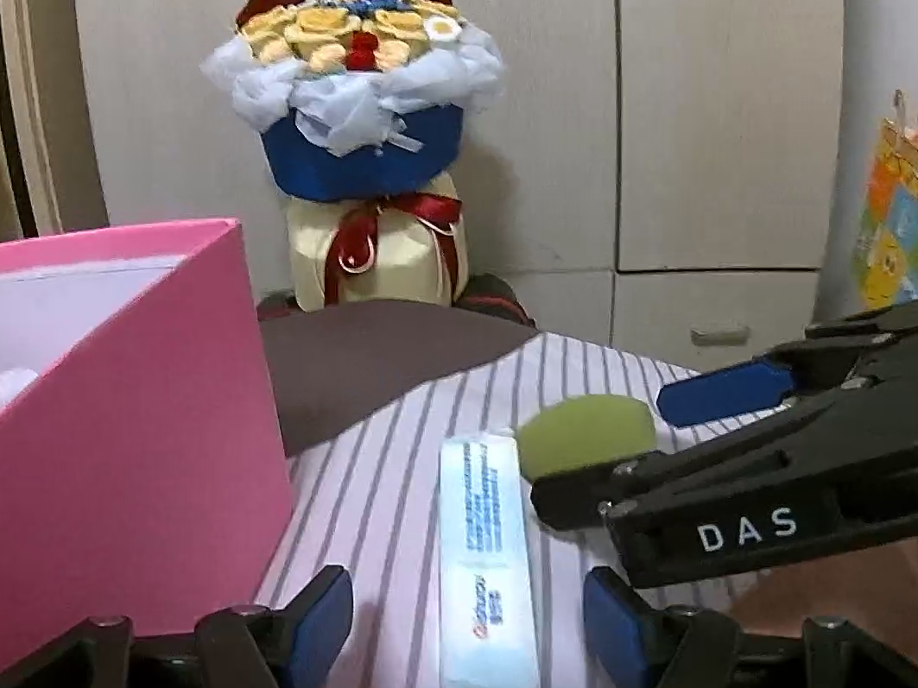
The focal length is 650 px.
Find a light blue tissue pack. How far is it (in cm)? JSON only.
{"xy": [487, 579], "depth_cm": 14.5}
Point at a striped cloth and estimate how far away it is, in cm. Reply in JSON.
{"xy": [388, 467], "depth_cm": 24.9}
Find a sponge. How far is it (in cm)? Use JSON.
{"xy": [586, 437], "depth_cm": 21.6}
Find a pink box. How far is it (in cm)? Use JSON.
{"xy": [111, 450], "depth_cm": 12.2}
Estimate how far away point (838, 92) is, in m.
0.716
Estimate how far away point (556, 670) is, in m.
0.171
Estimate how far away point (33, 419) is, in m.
0.097
